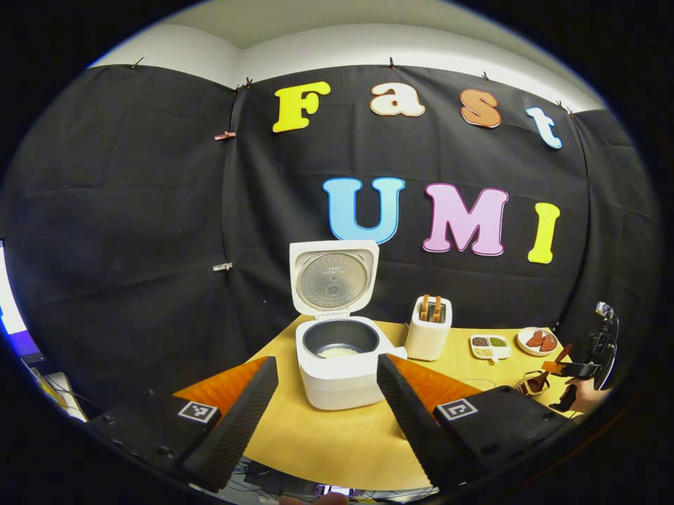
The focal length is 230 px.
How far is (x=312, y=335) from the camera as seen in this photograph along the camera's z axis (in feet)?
1.91

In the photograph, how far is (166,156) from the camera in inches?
24.41

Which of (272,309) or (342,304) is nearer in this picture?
(342,304)

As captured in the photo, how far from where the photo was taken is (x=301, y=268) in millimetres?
569

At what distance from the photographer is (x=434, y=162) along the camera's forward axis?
29.67 inches

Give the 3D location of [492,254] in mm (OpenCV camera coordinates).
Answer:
(631, 7, 753)

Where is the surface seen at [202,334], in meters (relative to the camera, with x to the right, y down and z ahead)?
(-0.618, 0.435, 0.843)

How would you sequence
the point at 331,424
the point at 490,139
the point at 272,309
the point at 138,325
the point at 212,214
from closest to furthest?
the point at 331,424, the point at 138,325, the point at 490,139, the point at 212,214, the point at 272,309

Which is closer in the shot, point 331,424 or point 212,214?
point 331,424

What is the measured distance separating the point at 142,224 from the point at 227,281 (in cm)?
53.5

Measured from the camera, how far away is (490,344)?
1.976ft

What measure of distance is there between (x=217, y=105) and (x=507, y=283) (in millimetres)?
1648

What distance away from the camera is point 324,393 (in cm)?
38.4

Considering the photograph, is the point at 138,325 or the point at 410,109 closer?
the point at 138,325

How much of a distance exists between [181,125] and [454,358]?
1.45m

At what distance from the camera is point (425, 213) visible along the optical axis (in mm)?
811

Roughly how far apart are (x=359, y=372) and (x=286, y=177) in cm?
88.5

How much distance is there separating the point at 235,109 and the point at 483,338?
5.390 ft

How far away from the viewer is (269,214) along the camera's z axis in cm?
95.3

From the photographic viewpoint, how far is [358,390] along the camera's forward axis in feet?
1.29

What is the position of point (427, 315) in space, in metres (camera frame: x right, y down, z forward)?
(0.280, 0.217, 0.622)

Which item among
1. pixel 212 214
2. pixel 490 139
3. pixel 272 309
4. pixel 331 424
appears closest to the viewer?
pixel 331 424

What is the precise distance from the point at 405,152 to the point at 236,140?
0.80 m
